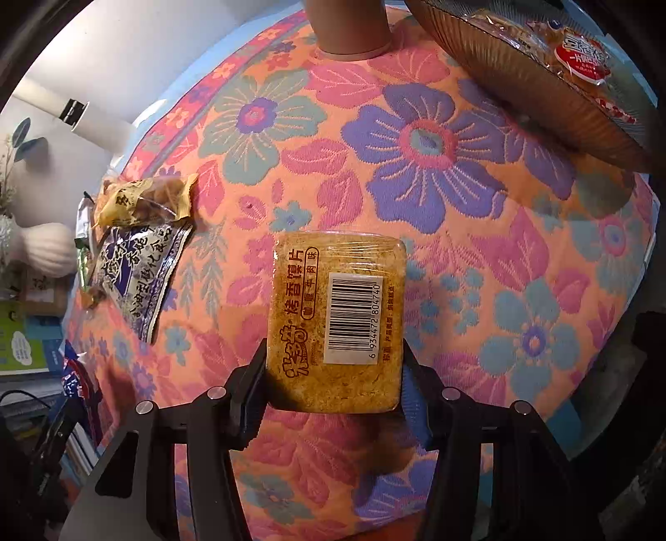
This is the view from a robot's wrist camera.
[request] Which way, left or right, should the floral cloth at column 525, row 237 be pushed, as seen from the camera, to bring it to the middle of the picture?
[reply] Left
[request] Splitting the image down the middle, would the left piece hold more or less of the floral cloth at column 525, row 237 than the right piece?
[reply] Less
